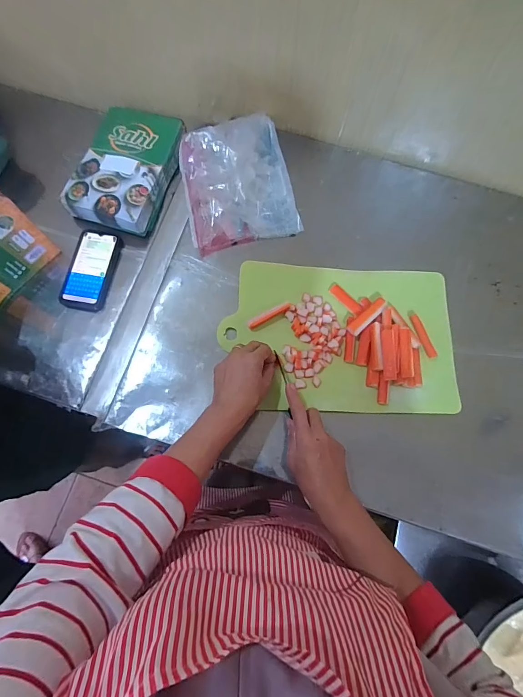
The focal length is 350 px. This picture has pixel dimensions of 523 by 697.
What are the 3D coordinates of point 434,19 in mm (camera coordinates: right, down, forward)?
(226, -430, 461)

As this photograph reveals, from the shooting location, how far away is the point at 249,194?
23.88 inches

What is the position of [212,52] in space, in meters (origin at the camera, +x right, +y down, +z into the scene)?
(-0.085, -0.514, 0.613)

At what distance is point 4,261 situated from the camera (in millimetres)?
610

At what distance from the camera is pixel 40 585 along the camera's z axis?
0.269 meters

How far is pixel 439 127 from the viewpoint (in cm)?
57.4

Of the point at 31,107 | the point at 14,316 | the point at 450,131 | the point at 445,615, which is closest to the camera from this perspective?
the point at 445,615

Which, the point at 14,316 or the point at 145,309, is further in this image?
the point at 14,316

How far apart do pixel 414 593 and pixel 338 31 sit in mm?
719

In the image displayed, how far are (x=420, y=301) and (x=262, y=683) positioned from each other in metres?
0.535

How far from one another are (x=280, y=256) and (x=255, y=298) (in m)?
0.265

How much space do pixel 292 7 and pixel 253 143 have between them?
17.7cm

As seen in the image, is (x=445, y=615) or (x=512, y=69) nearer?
(x=445, y=615)

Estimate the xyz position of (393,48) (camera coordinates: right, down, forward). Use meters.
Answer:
(0.187, -0.426, 0.501)

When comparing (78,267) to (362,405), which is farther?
(78,267)

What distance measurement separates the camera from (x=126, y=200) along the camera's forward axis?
658 mm

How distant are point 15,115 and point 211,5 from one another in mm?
552

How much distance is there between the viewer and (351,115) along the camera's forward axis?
0.611 metres

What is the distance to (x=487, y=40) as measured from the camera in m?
0.467

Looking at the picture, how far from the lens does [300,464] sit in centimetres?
44.2

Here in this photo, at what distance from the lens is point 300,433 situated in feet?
1.474

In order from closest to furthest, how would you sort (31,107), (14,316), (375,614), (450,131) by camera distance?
(375,614), (450,131), (14,316), (31,107)

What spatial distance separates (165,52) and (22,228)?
0.420 metres
